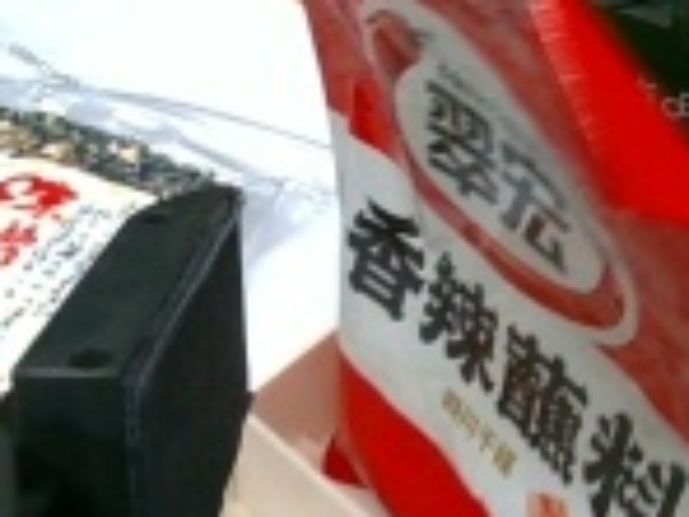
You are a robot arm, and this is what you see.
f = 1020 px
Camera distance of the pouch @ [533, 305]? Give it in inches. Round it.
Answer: 8 in.
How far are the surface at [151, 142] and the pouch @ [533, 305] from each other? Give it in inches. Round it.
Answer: 10 in.
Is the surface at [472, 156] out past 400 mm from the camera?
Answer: No.
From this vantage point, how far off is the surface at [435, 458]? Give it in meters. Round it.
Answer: 0.24 m.
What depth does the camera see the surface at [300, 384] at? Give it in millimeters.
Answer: 288 mm.
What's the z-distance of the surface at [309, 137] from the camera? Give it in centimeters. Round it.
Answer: 44 cm.
